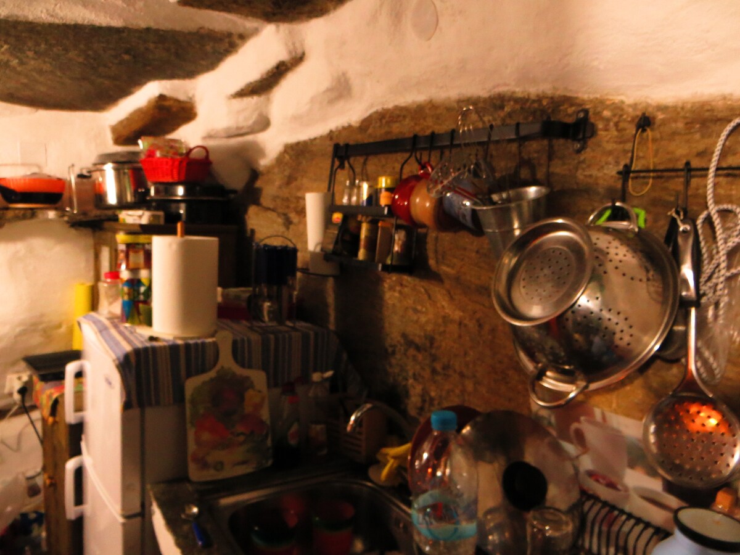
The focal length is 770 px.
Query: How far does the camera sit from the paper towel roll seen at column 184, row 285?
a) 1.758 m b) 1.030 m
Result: a
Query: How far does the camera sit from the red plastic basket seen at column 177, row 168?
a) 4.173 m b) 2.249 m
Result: b
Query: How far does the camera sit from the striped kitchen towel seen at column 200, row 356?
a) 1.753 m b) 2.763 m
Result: a
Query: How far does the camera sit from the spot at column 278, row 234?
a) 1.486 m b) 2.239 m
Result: b
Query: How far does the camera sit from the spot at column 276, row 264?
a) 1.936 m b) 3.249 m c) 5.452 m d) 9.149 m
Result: a
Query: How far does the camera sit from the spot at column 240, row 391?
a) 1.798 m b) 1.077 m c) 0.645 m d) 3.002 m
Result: a
